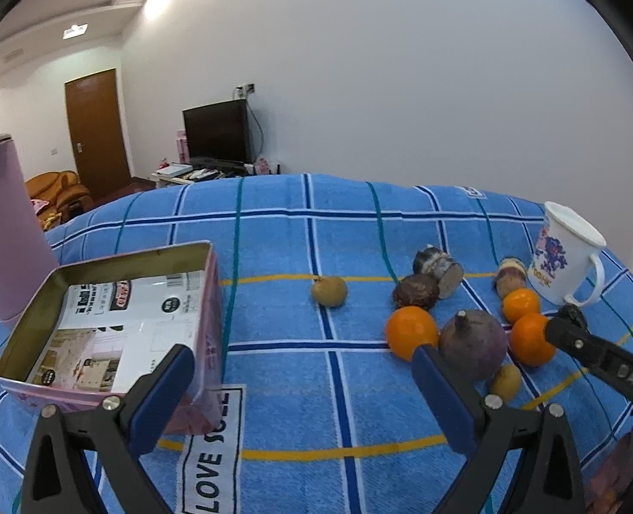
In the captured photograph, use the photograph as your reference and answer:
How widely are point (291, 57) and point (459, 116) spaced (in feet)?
3.155

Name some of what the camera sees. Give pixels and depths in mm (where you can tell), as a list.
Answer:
- open pink tin (215, 305)
- tall pink canister (1, 227)
- round purple fruit (474, 343): 133 mm

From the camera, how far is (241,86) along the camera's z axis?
4.711ft

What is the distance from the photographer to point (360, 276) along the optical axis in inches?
9.77

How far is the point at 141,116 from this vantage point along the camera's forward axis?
2447 millimetres

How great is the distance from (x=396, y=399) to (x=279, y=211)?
216mm

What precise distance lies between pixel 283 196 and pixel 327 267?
0.315 ft

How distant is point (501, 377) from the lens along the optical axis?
0.428 ft

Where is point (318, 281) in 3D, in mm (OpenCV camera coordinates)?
(2, 20, 213)

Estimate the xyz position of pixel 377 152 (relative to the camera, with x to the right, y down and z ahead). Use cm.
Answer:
(30.5, -51.9, 120.8)

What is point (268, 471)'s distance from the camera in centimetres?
10.1

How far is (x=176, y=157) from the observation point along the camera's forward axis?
228.6 centimetres

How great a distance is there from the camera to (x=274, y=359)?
16.6 cm

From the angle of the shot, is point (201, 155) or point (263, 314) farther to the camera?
point (201, 155)

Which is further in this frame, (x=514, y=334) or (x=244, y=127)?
(x=244, y=127)

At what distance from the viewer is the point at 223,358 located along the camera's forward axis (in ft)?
0.551

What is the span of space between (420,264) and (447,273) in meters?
0.027

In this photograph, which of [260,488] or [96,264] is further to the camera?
[96,264]
